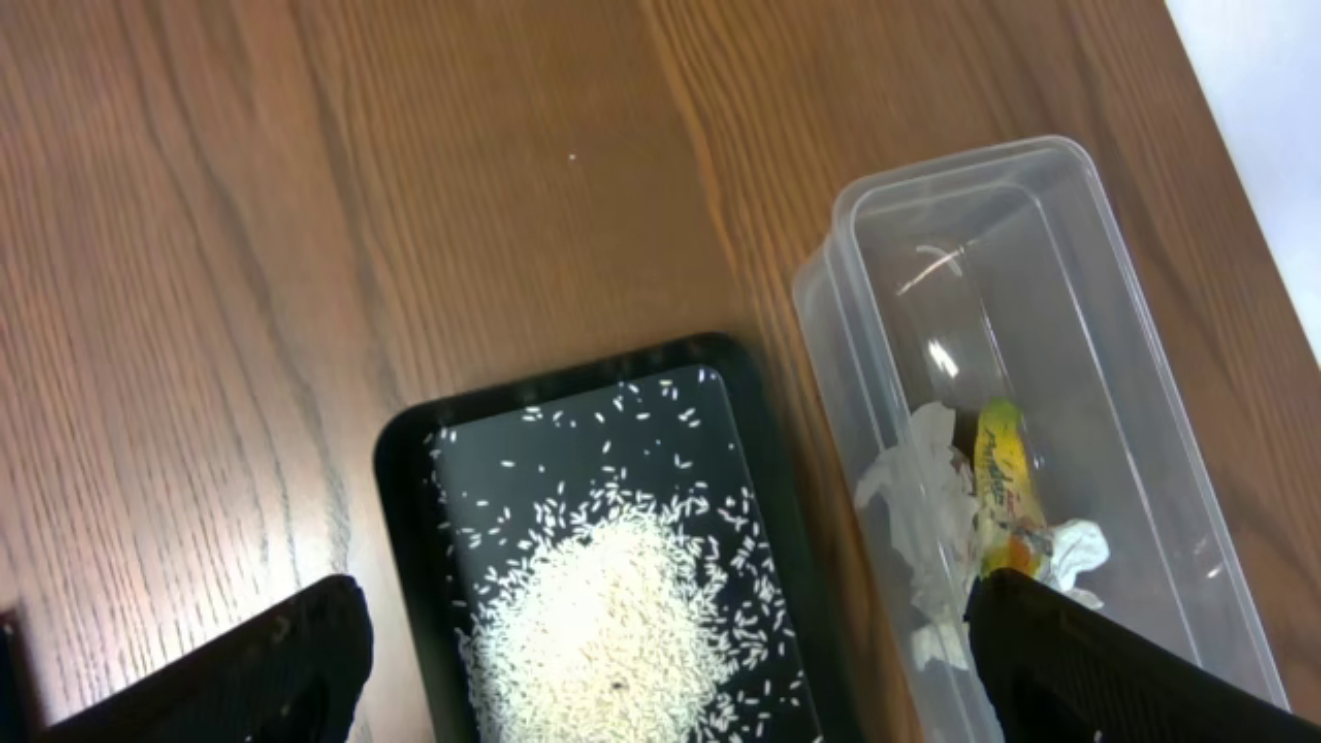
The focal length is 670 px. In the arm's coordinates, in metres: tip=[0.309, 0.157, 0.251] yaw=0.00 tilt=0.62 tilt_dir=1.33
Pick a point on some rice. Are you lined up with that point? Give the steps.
Rice: at (609, 618)
Going straight down, the gripper lands at: (578, 507)
Error right in the image ≈ 0.018 m
Error up in the image ≈ -0.055 m
Image right, in the arm's axes = (cos(yaw), sin(yaw)) = (cos(0.00), sin(0.00)) = (1.000, 0.000)
Image up, in the arm's axes = (-sin(yaw), cos(yaw)) = (0.000, 1.000)
Move = error right × image right + error up × image up = 0.018 × (1.000, 0.000) + (-0.055) × (0.000, 1.000) = (0.018, -0.055) m
New position = tip + move = (0.309, 0.157) + (0.018, -0.055) = (0.327, 0.102) m
Distance to move = √(0.018² + (-0.055)²) = 0.058 m
Lined up (within 0.02 m)? 0.058 ≥ 0.02, so no
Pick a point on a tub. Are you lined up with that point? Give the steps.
Tub: at (1074, 310)
Going straight down, the gripper lands at: (578, 507)
Error right in the image ≈ 0.240 m
Error up in the image ≈ 0.102 m
Image right, in the arm's axes = (cos(yaw), sin(yaw)) = (cos(0.00), sin(0.00)) = (1.000, 0.000)
Image up, in the arm's axes = (-sin(yaw), cos(yaw)) = (0.000, 1.000)
Move = error right × image right + error up × image up = 0.240 × (1.000, 0.000) + 0.102 × (0.000, 1.000) = (0.240, 0.102) m
New position = tip + move = (0.309, 0.157) + (0.240, 0.102) = (0.549, 0.259) m
Distance to move = √(0.240² + 0.102²) = 0.261 m
Lined up (within 0.02 m)? 0.261 ≥ 0.02, so no
